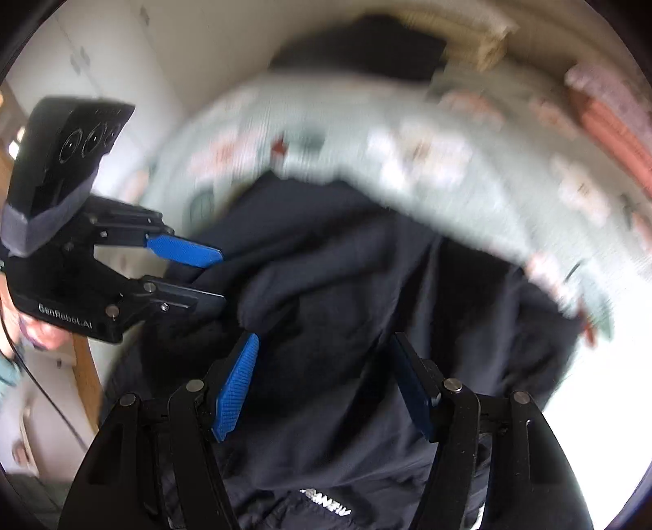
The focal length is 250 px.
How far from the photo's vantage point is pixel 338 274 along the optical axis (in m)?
0.21

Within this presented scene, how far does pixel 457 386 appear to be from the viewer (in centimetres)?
7.1

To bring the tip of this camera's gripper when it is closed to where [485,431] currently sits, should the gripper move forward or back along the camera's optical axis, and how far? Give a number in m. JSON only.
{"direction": "back", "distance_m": 0.072}

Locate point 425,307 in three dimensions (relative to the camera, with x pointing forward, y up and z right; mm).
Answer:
(204, -31, 87)

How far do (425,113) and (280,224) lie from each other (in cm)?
32.2

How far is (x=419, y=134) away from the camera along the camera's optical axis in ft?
1.04

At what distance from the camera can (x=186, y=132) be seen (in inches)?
17.55

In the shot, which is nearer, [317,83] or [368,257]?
[368,257]

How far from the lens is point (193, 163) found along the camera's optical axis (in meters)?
0.38

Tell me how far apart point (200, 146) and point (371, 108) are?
1.070 ft

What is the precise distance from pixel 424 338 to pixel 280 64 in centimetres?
75.8

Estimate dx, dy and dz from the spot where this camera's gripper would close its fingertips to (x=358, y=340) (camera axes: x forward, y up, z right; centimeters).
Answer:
(6.1, -1.8, 2.5)

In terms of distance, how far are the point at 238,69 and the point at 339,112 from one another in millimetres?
535

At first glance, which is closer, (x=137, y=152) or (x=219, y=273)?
(x=219, y=273)

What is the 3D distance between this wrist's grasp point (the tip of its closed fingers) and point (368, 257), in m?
0.11

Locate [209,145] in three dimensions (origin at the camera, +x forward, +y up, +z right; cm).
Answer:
(39.4, 23.7, -21.9)

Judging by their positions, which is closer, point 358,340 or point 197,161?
point 358,340

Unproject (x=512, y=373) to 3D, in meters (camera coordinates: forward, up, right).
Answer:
(0.175, -0.098, 0.179)

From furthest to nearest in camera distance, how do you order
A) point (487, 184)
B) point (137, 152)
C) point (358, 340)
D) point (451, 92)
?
point (137, 152) → point (451, 92) → point (487, 184) → point (358, 340)

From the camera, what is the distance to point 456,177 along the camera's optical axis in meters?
0.28

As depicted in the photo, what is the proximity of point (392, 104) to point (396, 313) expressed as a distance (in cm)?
36.4

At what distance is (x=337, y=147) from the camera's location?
325 millimetres

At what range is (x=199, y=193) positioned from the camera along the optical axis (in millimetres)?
341

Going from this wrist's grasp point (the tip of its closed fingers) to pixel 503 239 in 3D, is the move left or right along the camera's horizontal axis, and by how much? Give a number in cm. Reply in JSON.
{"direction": "right", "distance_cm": 20.4}

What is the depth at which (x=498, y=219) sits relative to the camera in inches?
9.59

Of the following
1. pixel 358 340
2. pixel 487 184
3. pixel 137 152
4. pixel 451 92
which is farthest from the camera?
pixel 137 152

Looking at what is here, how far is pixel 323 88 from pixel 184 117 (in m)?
0.38
